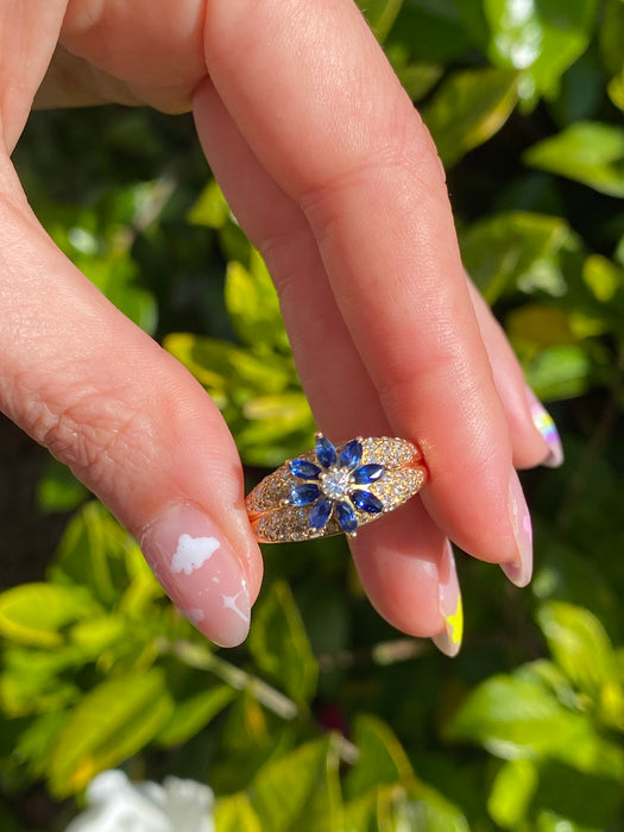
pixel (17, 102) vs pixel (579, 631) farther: pixel (579, 631)
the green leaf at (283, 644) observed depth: 34.2cm
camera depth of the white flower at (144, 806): 31.9cm
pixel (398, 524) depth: 30.3cm
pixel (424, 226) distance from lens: 29.7cm
